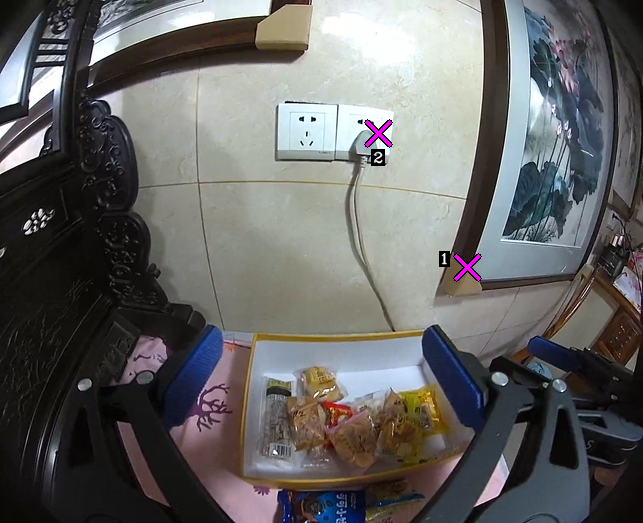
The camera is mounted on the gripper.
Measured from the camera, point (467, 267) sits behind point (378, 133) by 8.4 cm.
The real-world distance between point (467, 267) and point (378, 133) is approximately 29.7 cm.
